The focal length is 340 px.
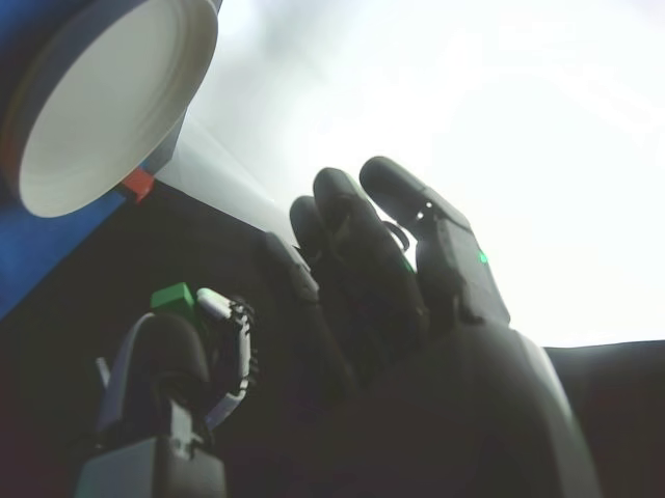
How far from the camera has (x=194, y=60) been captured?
1.021 feet

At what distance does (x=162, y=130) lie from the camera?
34.0cm

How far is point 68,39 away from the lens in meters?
0.156

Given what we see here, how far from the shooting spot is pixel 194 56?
30.7 centimetres

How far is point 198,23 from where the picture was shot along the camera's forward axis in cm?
27.9
